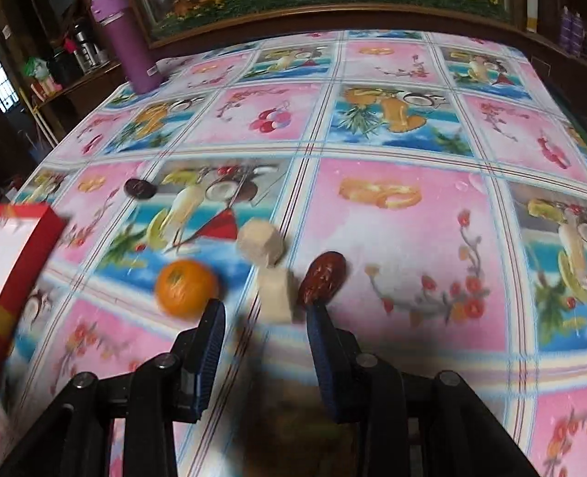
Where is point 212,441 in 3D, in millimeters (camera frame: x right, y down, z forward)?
(-34, 92, 100)

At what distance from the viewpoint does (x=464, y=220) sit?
153 mm

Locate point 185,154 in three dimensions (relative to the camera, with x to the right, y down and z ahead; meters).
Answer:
(-0.098, -0.078, 0.241)

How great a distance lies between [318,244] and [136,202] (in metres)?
0.160

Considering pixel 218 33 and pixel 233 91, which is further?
pixel 218 33

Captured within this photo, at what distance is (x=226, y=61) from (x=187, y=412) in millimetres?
506

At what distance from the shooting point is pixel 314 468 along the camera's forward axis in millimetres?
89

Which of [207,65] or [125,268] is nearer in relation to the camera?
[125,268]

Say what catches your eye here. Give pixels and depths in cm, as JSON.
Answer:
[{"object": "red date", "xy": [323, 278], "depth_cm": 13.2}, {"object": "mandarin", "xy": [187, 288], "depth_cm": 12.6}, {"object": "darker date", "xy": [140, 188], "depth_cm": 20.3}]

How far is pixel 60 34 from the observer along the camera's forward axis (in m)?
1.060

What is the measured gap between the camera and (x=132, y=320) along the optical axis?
144mm

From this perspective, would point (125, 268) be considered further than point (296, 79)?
No

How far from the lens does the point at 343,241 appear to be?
0.159 metres

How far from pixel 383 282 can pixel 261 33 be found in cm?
121.8

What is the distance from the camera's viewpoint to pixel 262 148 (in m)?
0.225

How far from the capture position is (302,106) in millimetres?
261

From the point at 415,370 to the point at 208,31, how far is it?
4.465 ft

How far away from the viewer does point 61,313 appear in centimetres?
15.2
